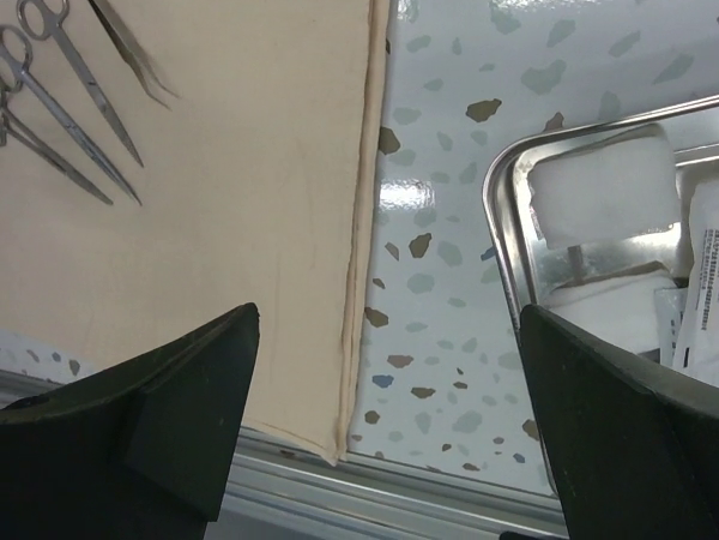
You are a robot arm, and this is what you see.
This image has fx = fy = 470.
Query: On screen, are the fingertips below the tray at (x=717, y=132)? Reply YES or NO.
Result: YES
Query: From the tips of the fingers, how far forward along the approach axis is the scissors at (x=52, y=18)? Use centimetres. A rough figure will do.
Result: 26
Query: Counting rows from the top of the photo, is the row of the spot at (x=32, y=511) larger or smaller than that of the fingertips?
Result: larger
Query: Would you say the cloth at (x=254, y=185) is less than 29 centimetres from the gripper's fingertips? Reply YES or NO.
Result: YES
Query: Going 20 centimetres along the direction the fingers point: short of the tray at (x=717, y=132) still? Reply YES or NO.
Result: NO
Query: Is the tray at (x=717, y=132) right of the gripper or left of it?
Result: right
